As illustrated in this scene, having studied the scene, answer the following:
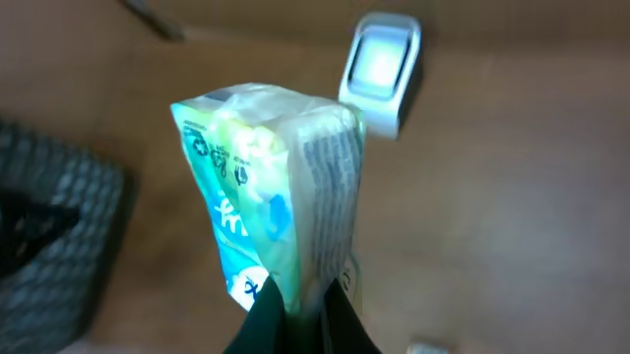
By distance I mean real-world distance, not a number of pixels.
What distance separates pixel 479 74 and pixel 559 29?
95 mm

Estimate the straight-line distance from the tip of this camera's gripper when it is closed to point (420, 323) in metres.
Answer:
0.338

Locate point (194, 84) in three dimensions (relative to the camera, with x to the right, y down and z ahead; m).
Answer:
(-0.248, -0.194, 0.672)

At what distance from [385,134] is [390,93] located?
0.067 m

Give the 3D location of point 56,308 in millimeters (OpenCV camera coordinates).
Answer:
(-422, 219, 522)

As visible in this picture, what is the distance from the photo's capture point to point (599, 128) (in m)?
0.360

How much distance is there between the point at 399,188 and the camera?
1.418ft

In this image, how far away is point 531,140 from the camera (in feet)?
1.263

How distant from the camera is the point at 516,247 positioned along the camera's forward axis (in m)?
0.359

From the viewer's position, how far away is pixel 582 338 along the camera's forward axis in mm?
315

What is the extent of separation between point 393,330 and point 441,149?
23.8 cm

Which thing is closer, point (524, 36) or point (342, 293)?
point (342, 293)

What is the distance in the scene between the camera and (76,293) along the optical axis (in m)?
0.549

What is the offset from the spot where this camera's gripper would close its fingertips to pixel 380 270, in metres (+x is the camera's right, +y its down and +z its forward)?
(0.088, 0.088, 0.316)

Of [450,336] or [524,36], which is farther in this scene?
[524,36]

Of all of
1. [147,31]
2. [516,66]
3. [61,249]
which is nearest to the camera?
[516,66]

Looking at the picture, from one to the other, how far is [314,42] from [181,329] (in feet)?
1.744

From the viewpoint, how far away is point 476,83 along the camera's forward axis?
1.422 feet

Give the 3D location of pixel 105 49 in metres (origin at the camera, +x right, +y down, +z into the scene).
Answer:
(-0.517, -0.316, 0.792)

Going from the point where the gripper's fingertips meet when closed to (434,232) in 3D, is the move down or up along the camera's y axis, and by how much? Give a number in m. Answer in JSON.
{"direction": "down", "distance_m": 0.036}

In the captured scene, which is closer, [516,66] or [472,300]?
[472,300]

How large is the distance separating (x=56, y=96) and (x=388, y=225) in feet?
2.668

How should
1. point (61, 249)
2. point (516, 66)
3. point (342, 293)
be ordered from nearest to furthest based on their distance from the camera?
1. point (342, 293)
2. point (516, 66)
3. point (61, 249)

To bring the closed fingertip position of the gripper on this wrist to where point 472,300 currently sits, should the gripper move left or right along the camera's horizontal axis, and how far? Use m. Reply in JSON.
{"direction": "right", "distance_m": 0.182}

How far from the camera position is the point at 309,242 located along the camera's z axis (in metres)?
0.073

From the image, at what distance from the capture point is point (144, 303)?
21.72 inches

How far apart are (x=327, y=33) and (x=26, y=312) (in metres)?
0.643
